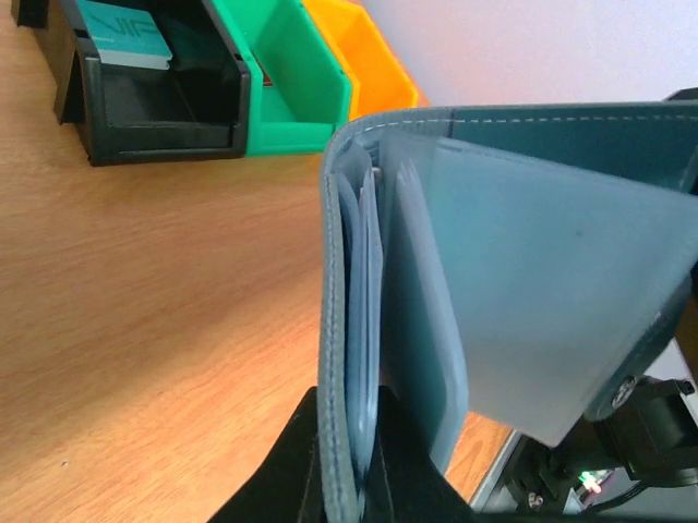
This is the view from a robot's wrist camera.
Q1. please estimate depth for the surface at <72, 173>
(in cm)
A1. 29.1 cm

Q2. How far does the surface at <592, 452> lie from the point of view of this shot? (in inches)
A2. 16.0 in

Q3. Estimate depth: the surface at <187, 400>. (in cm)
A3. 26.7 cm

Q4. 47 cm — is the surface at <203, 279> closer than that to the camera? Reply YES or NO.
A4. YES

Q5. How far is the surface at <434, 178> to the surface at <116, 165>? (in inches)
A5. 10.4 in

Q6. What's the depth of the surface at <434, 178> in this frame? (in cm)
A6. 10.5 cm

